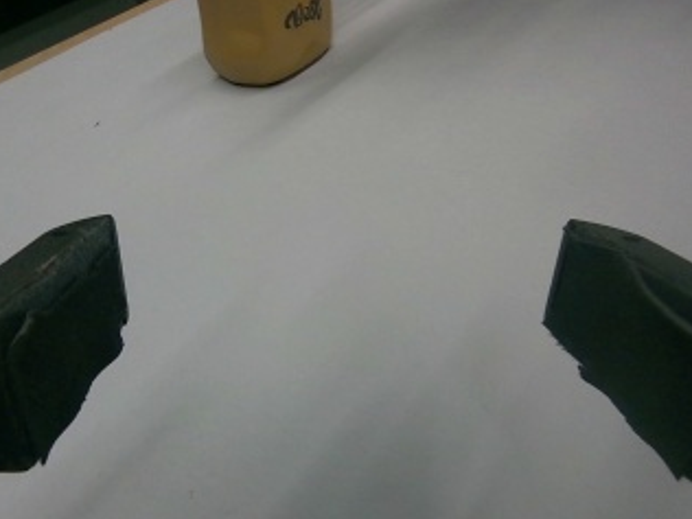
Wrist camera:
The z-distance from the camera to the surface at (548, 410) is 135 mm.
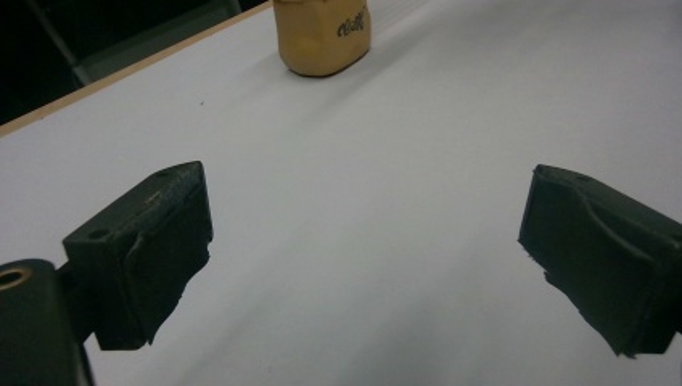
The z-distance from the camera to the surface at (29, 251) is 203 mm.
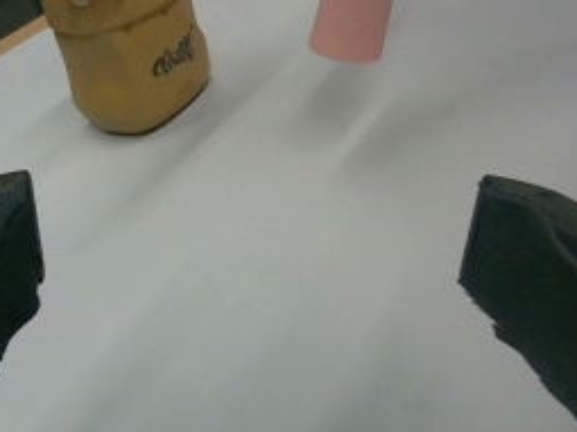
The z-distance from the camera to the surface at (394, 277) is 182 mm.
